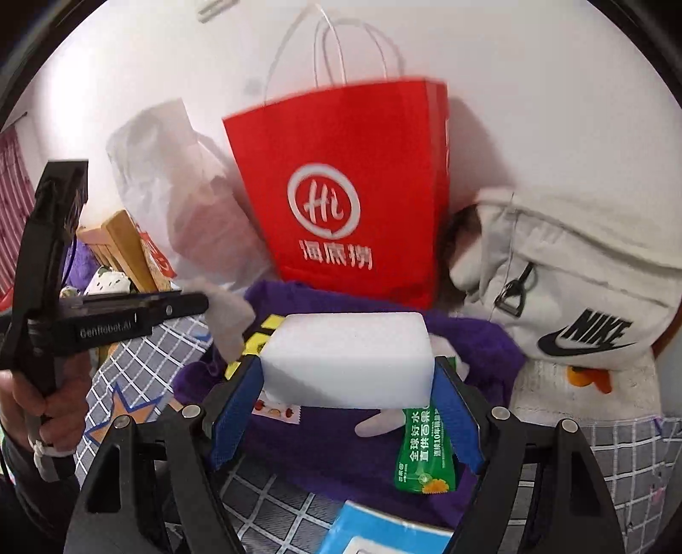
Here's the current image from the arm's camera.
Which object has the greater depth, the spot at (328, 467) or the spot at (217, 116)?
The spot at (217, 116).
What's the depth to the spot at (552, 352)?
22.0 cm.
Distance from camera to the spot at (140, 369) minus distance to the spot at (347, 328): what is it?
19.0 cm.
What's the distance from my viewpoint to the spot at (477, 112)?
22.9 cm.
What's the depth to the spot at (303, 429)?
23.9 cm.
